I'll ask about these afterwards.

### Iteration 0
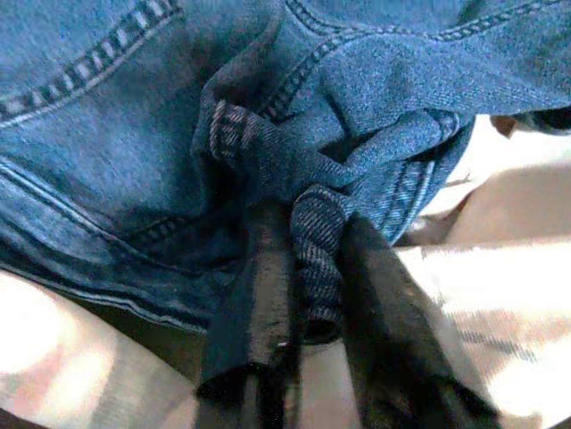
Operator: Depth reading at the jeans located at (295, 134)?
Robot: 10 cm

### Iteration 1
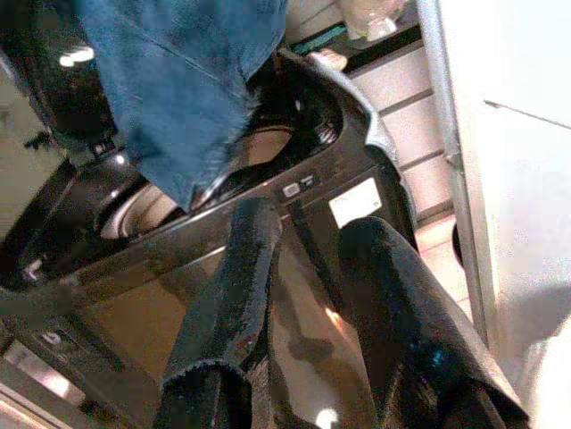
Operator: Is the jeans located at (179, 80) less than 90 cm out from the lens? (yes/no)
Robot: Yes
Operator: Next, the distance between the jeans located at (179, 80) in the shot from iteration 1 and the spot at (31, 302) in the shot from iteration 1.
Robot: 33 cm
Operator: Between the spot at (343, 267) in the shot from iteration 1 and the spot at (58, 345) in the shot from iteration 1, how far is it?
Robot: 51 cm
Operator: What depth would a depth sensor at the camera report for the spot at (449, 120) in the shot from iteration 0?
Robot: 10 cm
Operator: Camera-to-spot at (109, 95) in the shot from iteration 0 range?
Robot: 13 cm
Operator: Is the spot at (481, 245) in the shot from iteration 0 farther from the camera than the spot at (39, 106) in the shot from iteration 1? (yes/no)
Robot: No
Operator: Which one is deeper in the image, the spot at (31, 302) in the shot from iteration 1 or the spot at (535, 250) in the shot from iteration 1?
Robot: The spot at (31, 302) in the shot from iteration 1
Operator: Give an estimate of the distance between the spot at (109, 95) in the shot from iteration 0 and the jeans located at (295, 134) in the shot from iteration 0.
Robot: 7 cm
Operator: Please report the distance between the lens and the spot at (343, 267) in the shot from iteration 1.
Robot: 10 cm
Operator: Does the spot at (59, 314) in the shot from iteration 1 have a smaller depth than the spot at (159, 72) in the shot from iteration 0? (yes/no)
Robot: No
